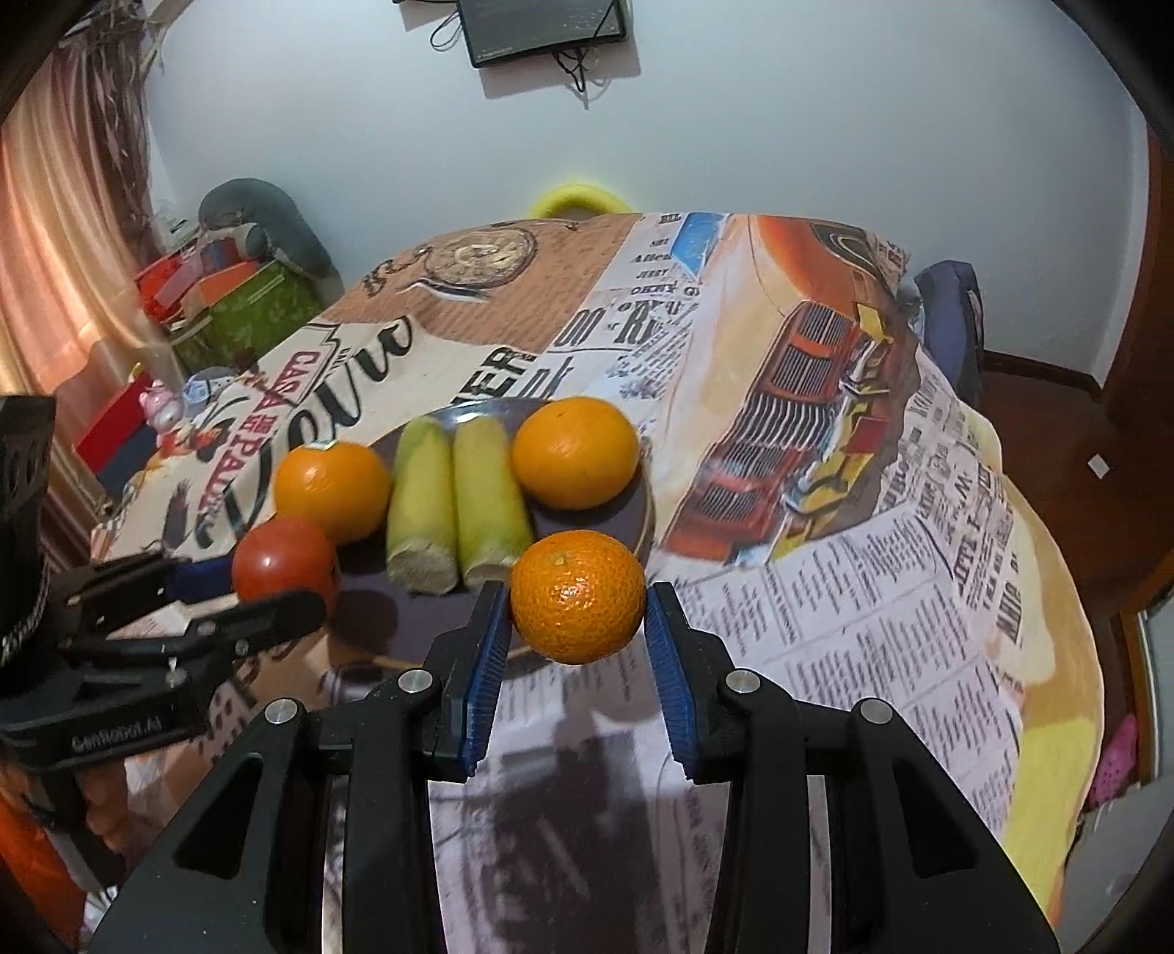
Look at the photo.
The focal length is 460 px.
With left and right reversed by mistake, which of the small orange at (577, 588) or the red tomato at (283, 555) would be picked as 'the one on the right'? the red tomato
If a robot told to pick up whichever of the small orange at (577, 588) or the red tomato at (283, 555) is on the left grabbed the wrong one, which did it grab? the small orange
